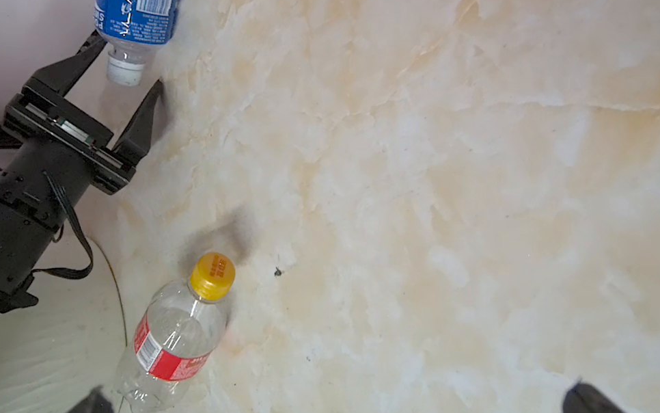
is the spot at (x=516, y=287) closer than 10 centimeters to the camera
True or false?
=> False
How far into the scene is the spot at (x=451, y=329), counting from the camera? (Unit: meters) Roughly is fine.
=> 0.26 meters
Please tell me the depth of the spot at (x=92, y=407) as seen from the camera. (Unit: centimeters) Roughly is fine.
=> 9 centimeters
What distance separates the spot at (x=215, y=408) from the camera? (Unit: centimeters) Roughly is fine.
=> 42 centimeters
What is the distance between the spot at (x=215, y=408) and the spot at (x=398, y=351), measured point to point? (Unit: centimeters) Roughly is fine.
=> 21 centimeters
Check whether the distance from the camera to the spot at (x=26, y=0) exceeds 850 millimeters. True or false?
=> False
